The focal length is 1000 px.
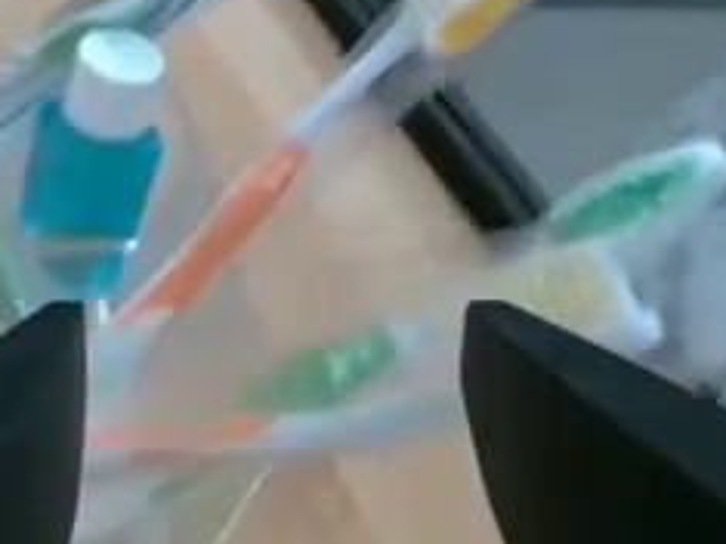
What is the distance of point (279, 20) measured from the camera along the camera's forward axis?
46.2 cm

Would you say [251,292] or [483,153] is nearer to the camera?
[251,292]

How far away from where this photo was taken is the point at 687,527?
0.074 metres

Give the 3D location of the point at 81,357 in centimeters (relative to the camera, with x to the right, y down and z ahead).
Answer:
(-2.9, 0.9, 10.0)

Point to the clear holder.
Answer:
[205, 443]

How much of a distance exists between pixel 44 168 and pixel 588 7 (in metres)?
2.527

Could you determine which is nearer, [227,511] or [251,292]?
[227,511]

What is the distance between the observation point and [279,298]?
344mm

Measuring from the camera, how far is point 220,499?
0.282 m

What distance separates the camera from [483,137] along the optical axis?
42.1 centimetres

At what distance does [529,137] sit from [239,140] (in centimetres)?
177.1

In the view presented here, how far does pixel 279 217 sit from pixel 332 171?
0.041 m

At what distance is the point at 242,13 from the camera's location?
45.2cm

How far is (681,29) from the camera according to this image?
2.719 metres

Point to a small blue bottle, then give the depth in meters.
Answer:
[91, 180], 0.251 meters

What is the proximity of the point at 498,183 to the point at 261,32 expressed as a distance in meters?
0.130

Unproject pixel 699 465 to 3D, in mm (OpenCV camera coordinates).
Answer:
(22, 13, 75)

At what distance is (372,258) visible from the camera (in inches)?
14.77
